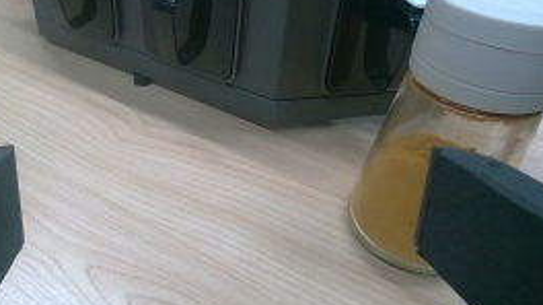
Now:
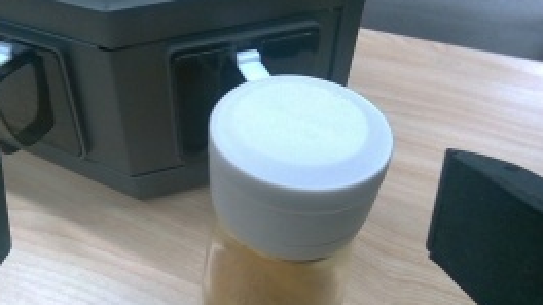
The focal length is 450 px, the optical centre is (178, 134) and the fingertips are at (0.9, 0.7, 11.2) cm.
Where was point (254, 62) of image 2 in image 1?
out of view
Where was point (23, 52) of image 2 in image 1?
out of view
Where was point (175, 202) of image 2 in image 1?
[305, 135]
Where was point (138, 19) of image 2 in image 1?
out of view
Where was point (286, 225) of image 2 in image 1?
[498, 64]
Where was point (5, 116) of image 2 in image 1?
[175, 31]
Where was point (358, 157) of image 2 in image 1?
out of view
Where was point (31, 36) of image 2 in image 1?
out of view
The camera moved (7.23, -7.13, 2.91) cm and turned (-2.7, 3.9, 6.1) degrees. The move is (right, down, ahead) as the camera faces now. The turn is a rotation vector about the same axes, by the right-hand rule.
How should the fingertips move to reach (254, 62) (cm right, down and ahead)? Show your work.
In image 1: out of view, so can't triangulate
Depth by eye ≈ 23.7 cm
Right of the camera = (x - centre x) · depth / focal length = (254 - 178) · 23.7 / 450 = 4.0 cm
Down from the camera = (y - centre y) · depth / focal length = (62 - 134) · 23.7 / 450 = -3.8 cm
From the fingertips = (right, down, depth) - fingertips = (4.0, -3.8, 23.7) - (0.9, 0.7, 11.2) = (3.1, -4.5, 12.5) cm
Is that point where the fingertips would close? no
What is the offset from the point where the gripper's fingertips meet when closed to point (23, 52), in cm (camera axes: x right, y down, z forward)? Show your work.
In image 1: out of view, so can't triangulate
Depth by eye ≈ 25.7 cm
Right of the camera = (x - centre x) · depth / focal length = (23 - 178) · 25.7 / 450 = -8.9 cm
Down from the camera = (y - centre y) · depth / focal length = (52 - 134) · 25.7 / 450 = -4.7 cm
From the fingertips = (right, down, depth) - fingertips = (-8.9, -4.7, 25.7) - (0.9, 0.7, 11.2) = (-9.8, -5.4, 14.5) cm
Is that point where the fingertips would close? no
